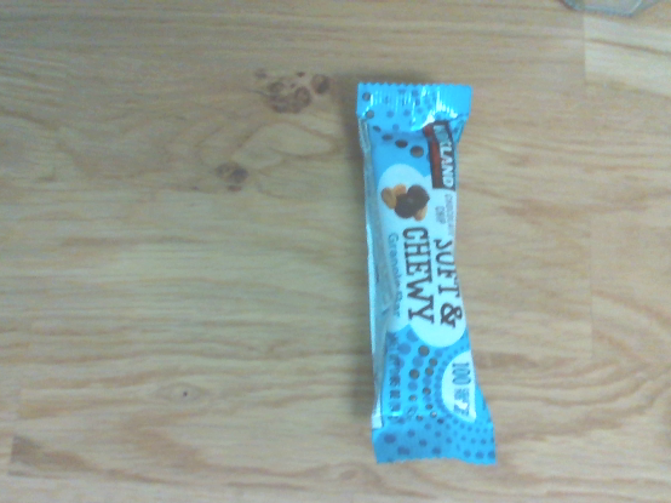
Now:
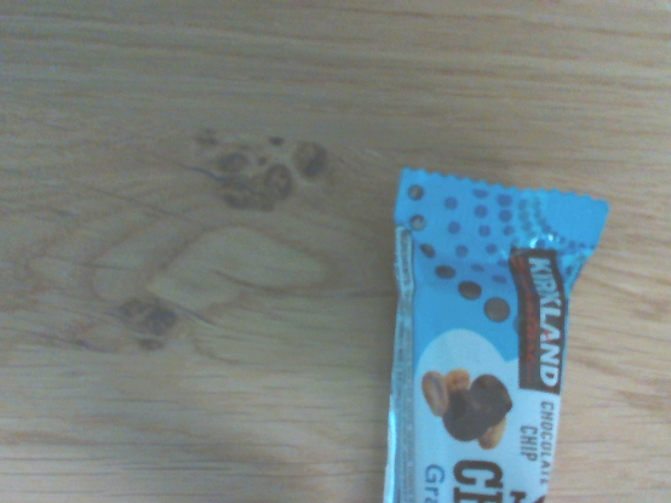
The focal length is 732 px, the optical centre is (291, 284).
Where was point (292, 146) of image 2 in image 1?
[309, 76]
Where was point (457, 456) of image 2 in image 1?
[403, 226]
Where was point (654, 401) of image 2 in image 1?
[522, 212]
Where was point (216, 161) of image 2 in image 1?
[265, 87]
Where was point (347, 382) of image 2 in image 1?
[345, 206]
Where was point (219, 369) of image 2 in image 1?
[273, 201]
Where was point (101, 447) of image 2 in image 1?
[210, 243]
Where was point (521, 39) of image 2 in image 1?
[440, 12]
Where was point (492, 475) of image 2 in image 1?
[422, 233]
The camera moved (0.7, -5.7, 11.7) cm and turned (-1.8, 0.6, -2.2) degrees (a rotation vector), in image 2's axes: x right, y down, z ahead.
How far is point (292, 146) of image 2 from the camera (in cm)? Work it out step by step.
Match in image 1: (309, 76)
Lens distortion: small
Corrected for the turn = (309, 76) rotated by (1.8, -0.6, 2.2) degrees = (310, 52)
Shift in y = 52 - 146 = -94 px
Pixels from centre = 52 - 284 = -232 px
Depth = (focal length * move down - pixels from centre * move ahead) / shift = (732 * (-5.7) - (-232) * 11.7) / (-94) = (-4172.4 - (-2714.4)) / (-94) = -1458 / (-94) = 15.5 cm
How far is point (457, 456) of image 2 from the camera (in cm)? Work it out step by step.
Match in image 1: (403, 226)
Lens distortion: small
Corrected for the turn = (403, 226) rotated by (1.8, -0.6, 2.2) degrees = (398, 207)
Shift in y = 207 - 456 = -249 px
Pixels from centre = 207 - 284 = -77 px
Depth = (focal length * move down - pixels from centre * move ahead) / shift = (732 * (-5.7) - (-77) * 11.7) / (-249) = (-4172.4 - (-900.9)) / (-249) = -3271.5 / (-249) = 13.1 cm
